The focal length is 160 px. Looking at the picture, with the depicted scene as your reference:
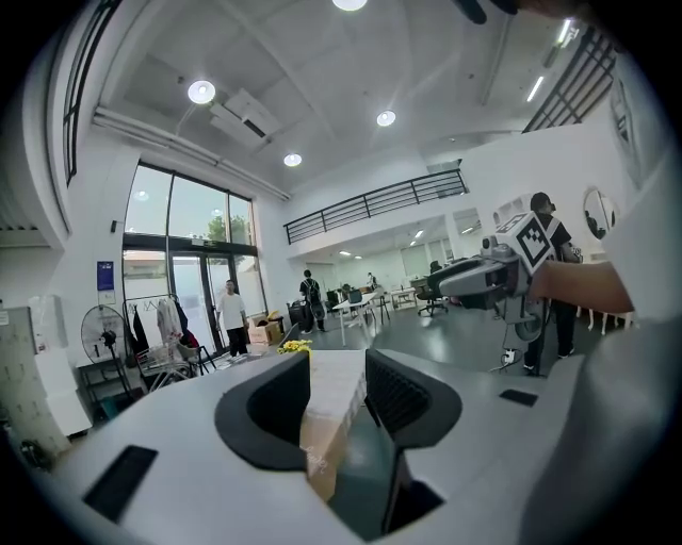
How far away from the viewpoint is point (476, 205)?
11.150ft

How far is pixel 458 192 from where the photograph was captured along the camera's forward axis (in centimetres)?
386.0

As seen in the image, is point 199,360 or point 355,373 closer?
point 355,373

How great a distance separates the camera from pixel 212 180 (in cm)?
336.4

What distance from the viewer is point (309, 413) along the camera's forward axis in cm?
48.0

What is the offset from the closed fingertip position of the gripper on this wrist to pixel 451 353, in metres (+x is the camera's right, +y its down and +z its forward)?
(1.477, 0.991, 1.581)

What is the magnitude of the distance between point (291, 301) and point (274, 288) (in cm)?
84.6

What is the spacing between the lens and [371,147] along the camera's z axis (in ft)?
14.912

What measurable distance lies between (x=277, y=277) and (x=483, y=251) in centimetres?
526.3

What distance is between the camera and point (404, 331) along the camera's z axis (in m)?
2.848

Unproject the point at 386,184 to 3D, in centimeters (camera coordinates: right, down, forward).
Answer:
(157.0, -278.6, 455.5)

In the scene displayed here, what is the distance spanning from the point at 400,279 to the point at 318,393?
6973 mm

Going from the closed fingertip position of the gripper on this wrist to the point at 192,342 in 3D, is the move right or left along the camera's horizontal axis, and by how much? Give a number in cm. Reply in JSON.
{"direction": "left", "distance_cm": 259.3}

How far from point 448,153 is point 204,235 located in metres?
8.134

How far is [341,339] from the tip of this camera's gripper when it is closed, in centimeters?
345.6

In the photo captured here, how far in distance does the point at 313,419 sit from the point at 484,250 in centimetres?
68.3

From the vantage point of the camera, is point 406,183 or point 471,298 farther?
point 406,183

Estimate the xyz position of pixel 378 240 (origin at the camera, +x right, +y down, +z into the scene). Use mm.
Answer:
(1501, -1176, 5502)

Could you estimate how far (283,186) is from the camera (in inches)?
223.05

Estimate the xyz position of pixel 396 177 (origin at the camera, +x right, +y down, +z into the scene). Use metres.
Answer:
(1.906, -3.024, 4.441)

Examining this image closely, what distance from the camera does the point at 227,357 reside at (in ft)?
9.738

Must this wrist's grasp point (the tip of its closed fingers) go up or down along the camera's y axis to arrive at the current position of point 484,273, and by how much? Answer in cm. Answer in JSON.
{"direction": "up", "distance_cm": 5.4}

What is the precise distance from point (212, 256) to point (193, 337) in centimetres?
200.2

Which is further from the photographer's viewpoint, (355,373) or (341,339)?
(341,339)

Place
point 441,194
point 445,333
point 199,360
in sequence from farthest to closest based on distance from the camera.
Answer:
point 441,194 > point 445,333 > point 199,360

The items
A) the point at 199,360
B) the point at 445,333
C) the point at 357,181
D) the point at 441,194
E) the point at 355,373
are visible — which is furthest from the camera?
the point at 357,181

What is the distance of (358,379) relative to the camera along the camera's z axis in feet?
2.177
